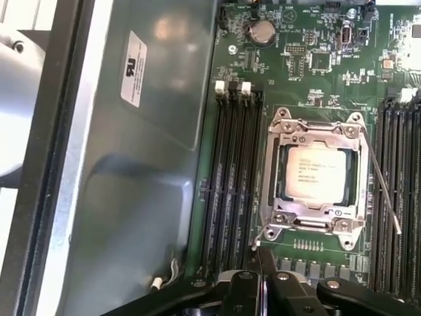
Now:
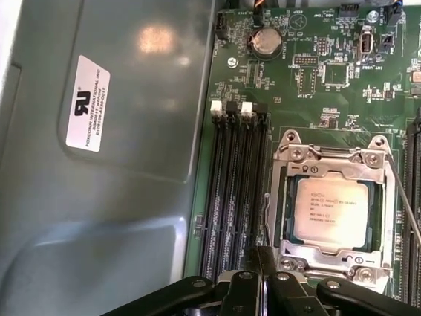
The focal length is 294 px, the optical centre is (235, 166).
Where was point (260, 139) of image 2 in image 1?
[256, 114]
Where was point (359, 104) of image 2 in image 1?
[340, 86]
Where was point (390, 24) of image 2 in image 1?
[366, 20]
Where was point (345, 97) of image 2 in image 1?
[328, 80]
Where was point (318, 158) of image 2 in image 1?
[306, 130]
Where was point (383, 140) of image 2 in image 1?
[359, 116]
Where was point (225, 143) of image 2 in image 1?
[226, 118]
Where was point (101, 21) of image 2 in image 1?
[143, 6]
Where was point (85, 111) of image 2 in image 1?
[132, 74]
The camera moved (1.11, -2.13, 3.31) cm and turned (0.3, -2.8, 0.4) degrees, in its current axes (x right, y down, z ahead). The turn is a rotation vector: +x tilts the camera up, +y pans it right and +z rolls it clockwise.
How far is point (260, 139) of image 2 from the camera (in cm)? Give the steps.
In image 1: (256, 114)
Lens distortion: small
Without the rotation = (256, 114) rotated by (-0.3, 2.8, -0.4) degrees = (270, 115)
Shift in y = 115 - 139 = -24 px
Pixels from centre = 115 - 166 = -51 px
Depth = (focal length * move down - pixels from centre * move ahead) / shift = (294 * (-2.13) - (-51) * 3.31) / (-24) = (-626.22 - (-168.81)) / (-24) = -457.41 / (-24) = 19.1 cm
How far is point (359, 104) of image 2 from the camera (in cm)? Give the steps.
In image 1: (340, 86)
Lens distortion: small
Without the rotation = (340, 86) rotated by (-0.3, 2.8, -0.4) degrees = (356, 85)
Shift in y = 85 - 104 = -19 px
Pixels from centre = 85 - 166 = -81 px
Depth = (focal length * move down - pixels from centre * move ahead) / shift = (294 * (-2.13) - (-81) * 3.31) / (-19) = (-626.22 - (-268.11)) / (-19) = -358.11 / (-19) = 18.8 cm
